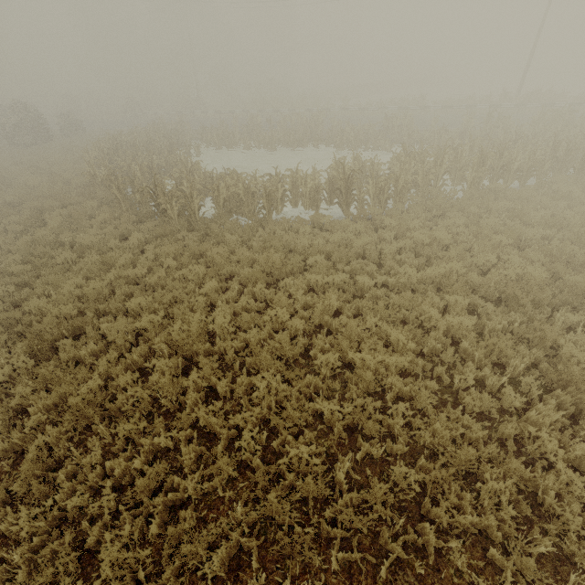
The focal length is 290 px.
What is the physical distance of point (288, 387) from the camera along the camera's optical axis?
5391mm

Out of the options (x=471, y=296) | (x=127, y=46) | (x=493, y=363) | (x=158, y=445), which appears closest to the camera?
(x=158, y=445)

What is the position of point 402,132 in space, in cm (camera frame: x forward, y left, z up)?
(2167, -816, 1189)

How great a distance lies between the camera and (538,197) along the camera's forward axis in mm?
11055

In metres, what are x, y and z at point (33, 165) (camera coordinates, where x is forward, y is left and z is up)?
(19.80, 17.54, 8.57)

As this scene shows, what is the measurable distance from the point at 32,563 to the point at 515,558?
5713 millimetres

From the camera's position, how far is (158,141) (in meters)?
21.6

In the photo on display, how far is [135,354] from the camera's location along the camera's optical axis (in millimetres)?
6246

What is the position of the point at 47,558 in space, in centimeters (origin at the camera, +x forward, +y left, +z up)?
(372, 312, -339)

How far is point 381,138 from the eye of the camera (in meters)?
20.9

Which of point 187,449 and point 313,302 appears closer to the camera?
point 187,449

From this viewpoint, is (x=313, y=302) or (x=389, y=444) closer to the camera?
(x=389, y=444)

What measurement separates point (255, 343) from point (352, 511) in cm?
327

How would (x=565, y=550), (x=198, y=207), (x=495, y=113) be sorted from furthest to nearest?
(x=495, y=113) > (x=198, y=207) > (x=565, y=550)

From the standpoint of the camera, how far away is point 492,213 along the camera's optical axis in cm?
1081

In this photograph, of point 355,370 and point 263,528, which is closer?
point 263,528

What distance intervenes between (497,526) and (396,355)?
8.57 ft

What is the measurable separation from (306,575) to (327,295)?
4.69 meters
